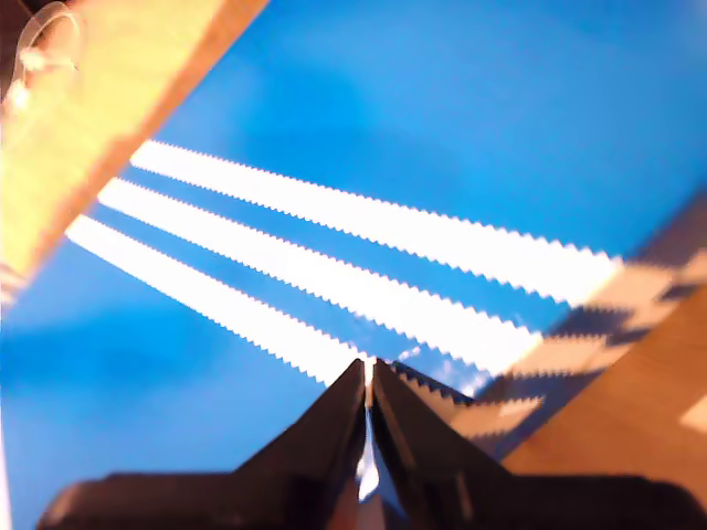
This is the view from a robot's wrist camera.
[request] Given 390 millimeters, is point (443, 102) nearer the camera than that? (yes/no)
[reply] Yes
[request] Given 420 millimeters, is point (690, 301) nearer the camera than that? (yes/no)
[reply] Yes
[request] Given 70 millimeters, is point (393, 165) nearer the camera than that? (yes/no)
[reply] No
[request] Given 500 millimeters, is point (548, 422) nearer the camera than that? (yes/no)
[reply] Yes
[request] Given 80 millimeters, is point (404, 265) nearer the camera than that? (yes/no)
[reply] No
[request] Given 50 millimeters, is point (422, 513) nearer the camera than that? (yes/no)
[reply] No
